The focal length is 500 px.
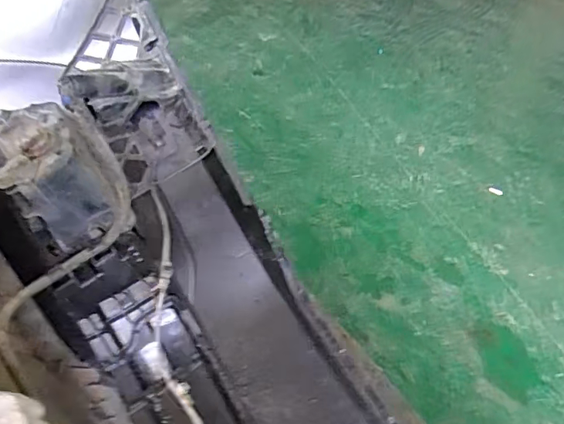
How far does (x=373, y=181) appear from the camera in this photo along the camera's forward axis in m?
1.499

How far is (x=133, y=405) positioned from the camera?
695 millimetres

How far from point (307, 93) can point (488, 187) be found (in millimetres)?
834

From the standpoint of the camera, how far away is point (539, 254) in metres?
1.313

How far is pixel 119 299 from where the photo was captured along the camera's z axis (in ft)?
2.357

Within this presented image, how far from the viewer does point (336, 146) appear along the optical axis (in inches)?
64.66

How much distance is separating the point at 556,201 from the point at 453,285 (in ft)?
2.001

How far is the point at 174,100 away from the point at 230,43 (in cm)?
166.9

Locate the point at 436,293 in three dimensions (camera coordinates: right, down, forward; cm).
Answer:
(34.3, 18.2, 113.2)

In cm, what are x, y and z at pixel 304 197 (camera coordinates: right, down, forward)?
(6.0, -4.2, 139.0)

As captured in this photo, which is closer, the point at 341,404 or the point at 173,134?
the point at 341,404

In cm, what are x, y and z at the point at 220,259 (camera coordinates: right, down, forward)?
(-10.0, 7.6, 79.7)

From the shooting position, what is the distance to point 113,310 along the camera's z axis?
71.7cm

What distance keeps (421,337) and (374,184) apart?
570 mm

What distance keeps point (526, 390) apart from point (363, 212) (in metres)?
0.565

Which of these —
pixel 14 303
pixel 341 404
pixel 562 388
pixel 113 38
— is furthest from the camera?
pixel 562 388

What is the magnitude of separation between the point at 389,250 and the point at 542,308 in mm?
354

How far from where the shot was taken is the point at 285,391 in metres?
0.719

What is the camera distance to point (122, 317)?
719mm

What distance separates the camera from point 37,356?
2.256ft

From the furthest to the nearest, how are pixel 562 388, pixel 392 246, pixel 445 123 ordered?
1. pixel 445 123
2. pixel 392 246
3. pixel 562 388

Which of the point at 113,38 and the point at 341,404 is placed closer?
the point at 341,404

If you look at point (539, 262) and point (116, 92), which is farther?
point (539, 262)
